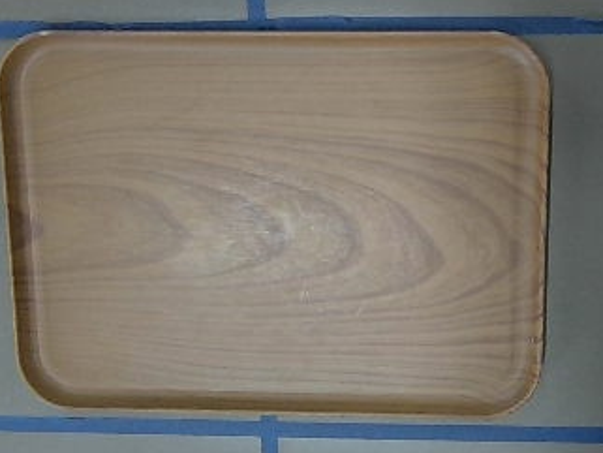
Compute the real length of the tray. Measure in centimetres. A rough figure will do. 31
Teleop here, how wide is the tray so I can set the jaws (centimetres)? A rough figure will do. 22
